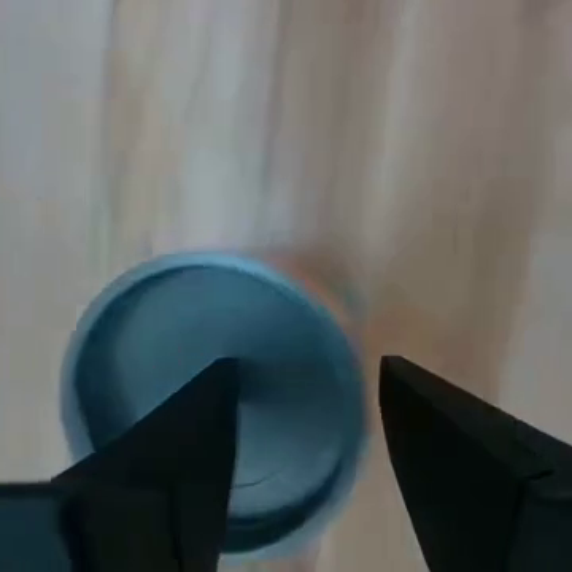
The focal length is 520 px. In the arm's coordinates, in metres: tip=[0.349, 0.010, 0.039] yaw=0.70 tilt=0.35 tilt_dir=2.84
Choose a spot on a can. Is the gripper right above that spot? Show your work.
Can: pixel (199, 307)
Spot straight below the gripper: (307, 379)
Error right in the picture: about -0.024 m
Error up in the picture: about 0.015 m
Picture right, in the arm's axes = (cos(yaw), sin(yaw)) = (cos(0.70), sin(0.70)) = (0.765, 0.644)
Picture up, in the arm's axes = (-sin(yaw), cos(yaw)) = (-0.644, 0.765)
Move = error right * picture right + error up * picture up = -0.024 * (0.765, 0.644) + 0.015 * (-0.644, 0.765) = (-0.028, -0.004) m
Goal = tip + move = (0.349, 0.010) + (-0.028, -0.004) = (0.321, 0.006) m
Length of the move = sqrt((-0.028)^2 + (-0.004)^2) = 0.028 m
Lined up (within 0.02 m)? 0.028 >= 0.02, so no
